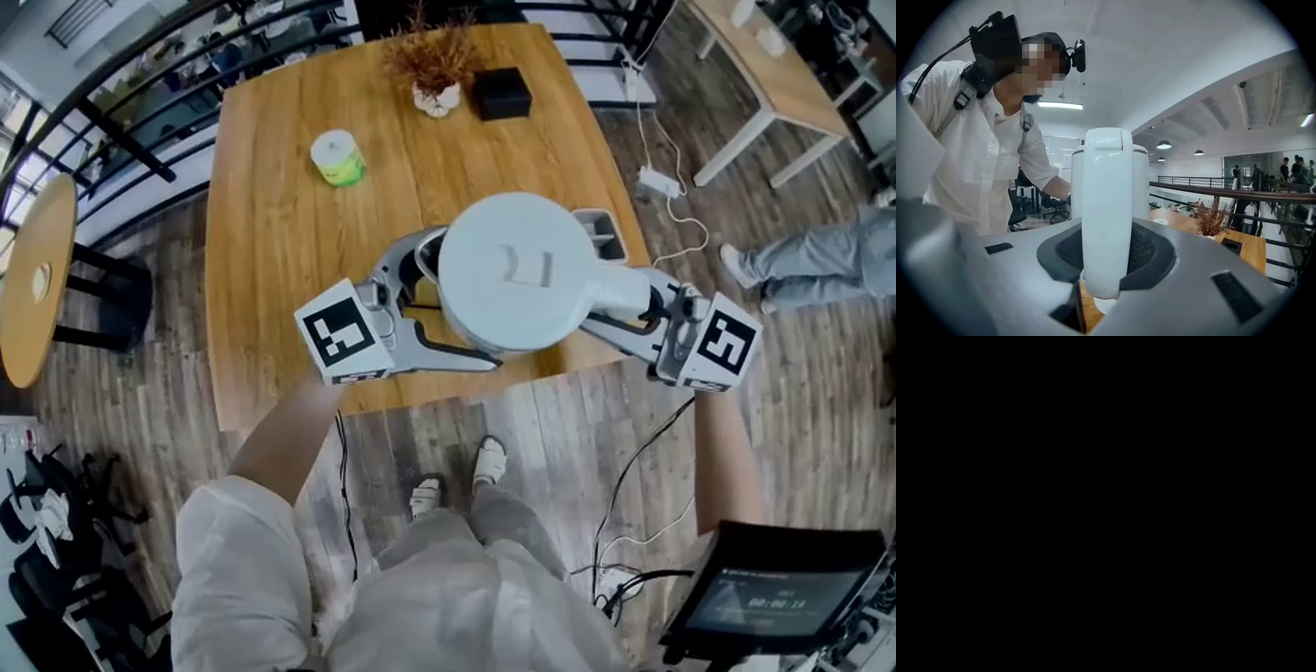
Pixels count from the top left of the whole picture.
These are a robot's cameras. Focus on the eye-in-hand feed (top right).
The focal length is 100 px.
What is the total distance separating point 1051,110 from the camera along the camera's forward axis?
3.05 meters

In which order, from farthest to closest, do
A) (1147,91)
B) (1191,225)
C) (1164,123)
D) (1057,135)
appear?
1. (1164,123)
2. (1057,135)
3. (1147,91)
4. (1191,225)

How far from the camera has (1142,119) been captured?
6.321ft

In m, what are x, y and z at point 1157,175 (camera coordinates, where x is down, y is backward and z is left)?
(0.608, -7.282, -3.957)

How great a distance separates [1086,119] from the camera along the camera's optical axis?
3811 millimetres

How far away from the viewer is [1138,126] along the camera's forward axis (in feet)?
6.68

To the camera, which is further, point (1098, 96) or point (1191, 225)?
point (1098, 96)

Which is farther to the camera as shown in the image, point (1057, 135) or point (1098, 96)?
point (1057, 135)

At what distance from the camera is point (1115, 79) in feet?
7.47

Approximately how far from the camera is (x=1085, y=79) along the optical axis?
7.415 ft

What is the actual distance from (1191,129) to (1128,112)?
3940 millimetres

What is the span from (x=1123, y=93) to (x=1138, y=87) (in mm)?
906

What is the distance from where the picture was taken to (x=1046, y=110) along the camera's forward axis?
3.03 m

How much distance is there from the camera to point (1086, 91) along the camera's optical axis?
270.3cm

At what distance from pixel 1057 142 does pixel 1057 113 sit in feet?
3.66

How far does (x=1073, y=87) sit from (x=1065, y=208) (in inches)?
140.54

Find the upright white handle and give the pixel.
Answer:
(1107, 211)

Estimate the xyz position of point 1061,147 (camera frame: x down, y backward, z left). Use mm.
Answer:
(-777, -3430, 1638)
